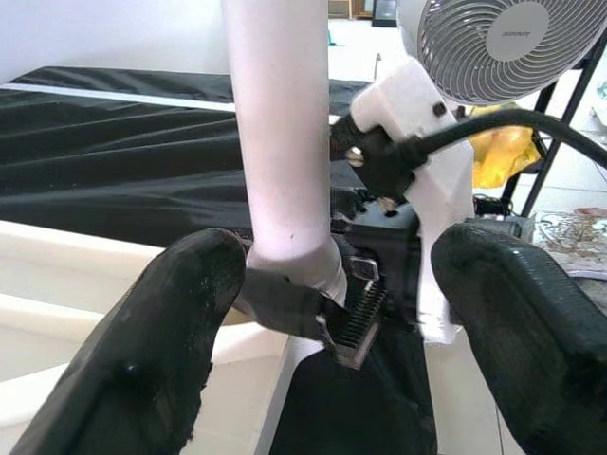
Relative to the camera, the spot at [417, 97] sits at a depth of 138 mm.
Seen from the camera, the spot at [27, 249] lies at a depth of 295 mm.
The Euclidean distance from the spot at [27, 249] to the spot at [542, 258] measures 344 mm.
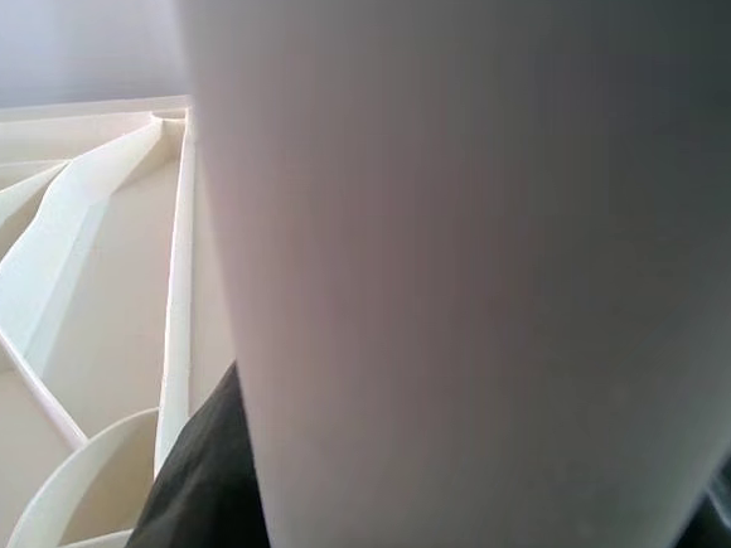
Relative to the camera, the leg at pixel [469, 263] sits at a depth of 50 mm.
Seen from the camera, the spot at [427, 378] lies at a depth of 55 mm.
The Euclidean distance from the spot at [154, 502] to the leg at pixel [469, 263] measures 49 mm.
